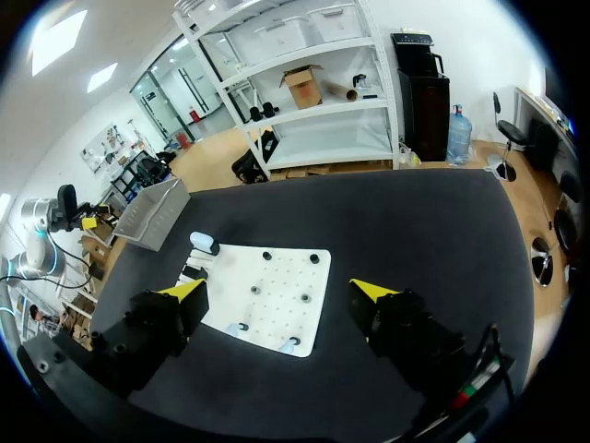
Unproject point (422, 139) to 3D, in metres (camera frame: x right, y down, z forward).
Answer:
(1.030, -0.559, 1.096)

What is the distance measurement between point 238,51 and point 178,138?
3.362 metres

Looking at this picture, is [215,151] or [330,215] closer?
[330,215]

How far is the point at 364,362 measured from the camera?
168 mm

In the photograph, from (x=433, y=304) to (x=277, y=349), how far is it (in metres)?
0.214

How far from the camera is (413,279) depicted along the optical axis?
0.209 metres

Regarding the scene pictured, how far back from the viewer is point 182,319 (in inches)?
2.73

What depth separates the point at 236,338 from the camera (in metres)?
0.244

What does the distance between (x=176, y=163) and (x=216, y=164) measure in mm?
1721

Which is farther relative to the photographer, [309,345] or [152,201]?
[152,201]

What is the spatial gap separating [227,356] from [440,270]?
33.0 centimetres

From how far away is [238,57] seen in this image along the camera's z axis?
1315 mm

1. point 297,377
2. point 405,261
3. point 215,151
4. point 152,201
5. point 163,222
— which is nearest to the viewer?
point 297,377

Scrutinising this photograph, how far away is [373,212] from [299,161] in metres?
1.326

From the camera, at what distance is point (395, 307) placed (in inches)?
2.43

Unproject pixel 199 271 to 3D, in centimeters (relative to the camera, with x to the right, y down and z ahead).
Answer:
(-14.4, 9.7, 30.4)

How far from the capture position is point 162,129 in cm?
336.0

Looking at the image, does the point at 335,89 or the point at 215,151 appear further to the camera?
the point at 215,151

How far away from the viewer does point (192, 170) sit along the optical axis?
2.878m

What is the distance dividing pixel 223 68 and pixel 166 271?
8.497ft

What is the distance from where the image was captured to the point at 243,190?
488mm

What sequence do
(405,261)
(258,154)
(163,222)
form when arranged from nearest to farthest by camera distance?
(405,261) → (163,222) → (258,154)

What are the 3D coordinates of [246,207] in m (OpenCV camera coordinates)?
(-0.084, -0.018, 0.437)
